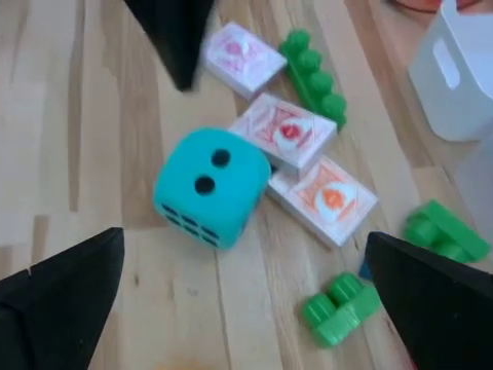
If I drag the green brick at pixel x=435, y=230 straight away from the teal dotted die at pixel x=214, y=175, which way does it move in the image, left or right? Right
To slide the teal dotted die at pixel x=214, y=175 horizontally in the image until it touches the green brick at pixel x=435, y=230, which way does the teal dotted die at pixel x=214, y=175 move, left or right? Right
